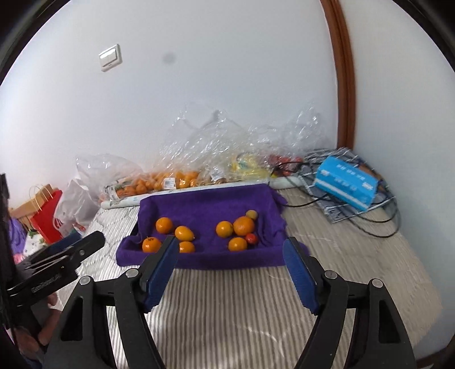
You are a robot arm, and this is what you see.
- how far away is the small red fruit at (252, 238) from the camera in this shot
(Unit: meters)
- ~0.319 m.
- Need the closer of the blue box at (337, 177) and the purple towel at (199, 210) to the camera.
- The blue box.
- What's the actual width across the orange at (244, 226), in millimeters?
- ~42 mm.
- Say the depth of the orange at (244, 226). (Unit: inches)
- ~13.4 in.
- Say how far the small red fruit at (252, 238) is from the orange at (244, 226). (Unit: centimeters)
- ~3.2 cm.
